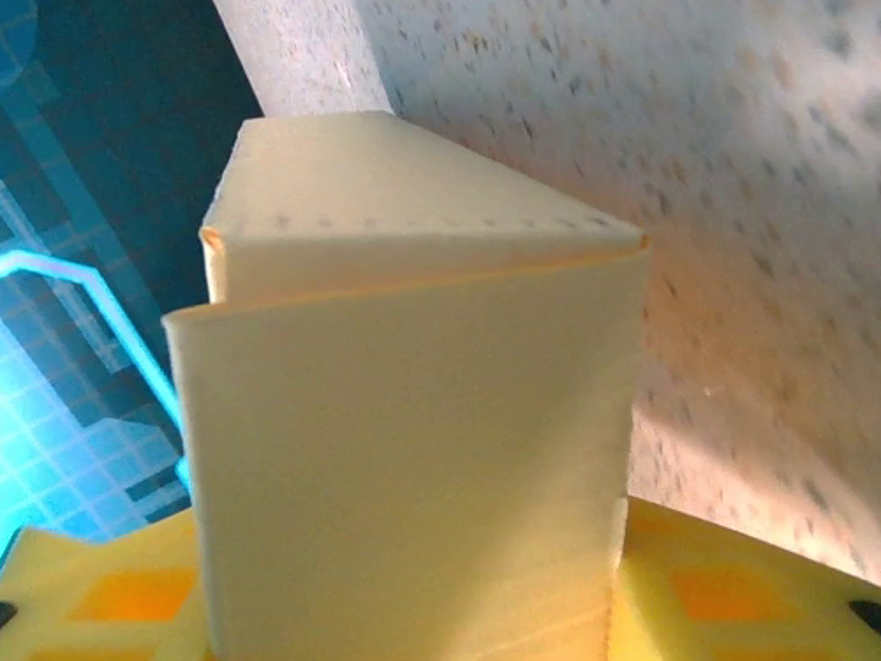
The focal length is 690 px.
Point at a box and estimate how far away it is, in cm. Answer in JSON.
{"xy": [406, 422], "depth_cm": 5.8}
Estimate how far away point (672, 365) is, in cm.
11.6
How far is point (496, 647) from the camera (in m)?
0.068
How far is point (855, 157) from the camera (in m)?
0.063
